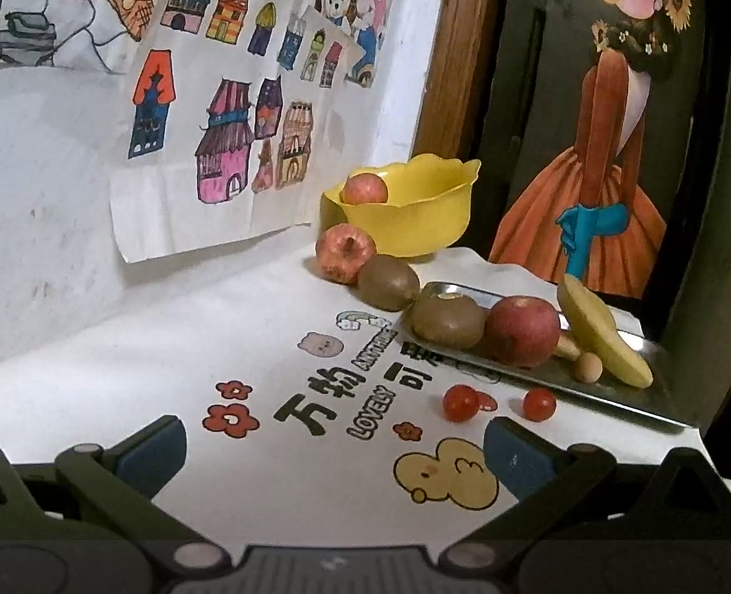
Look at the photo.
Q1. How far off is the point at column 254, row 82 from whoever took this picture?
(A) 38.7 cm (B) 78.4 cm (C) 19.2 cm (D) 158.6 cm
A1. A

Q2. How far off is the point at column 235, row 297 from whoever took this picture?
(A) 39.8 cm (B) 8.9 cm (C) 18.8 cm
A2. A

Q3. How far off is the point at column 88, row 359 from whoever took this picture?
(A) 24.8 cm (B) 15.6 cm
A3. A

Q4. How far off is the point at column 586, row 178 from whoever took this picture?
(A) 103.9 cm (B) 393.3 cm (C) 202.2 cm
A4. A

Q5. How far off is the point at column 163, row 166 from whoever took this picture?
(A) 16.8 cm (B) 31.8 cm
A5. B

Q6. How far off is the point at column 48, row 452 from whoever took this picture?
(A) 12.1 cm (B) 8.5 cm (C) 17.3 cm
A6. C

